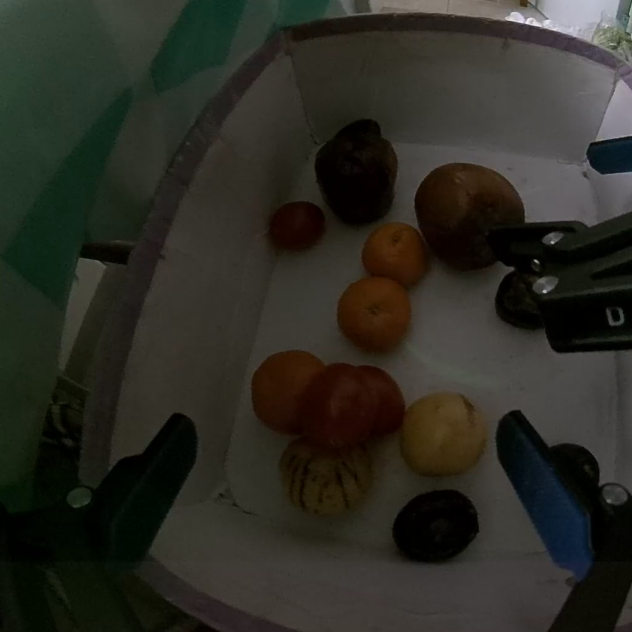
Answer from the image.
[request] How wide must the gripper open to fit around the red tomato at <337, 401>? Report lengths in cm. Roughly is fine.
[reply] 3 centimetres.
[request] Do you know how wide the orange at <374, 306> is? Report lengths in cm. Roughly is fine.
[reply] 4 centimetres.
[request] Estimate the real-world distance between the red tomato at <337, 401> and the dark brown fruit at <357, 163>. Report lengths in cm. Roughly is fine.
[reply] 15 centimetres.
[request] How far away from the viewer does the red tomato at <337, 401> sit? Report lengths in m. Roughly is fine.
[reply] 0.16 metres.
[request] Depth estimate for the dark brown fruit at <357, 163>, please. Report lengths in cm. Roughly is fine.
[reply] 22 centimetres.
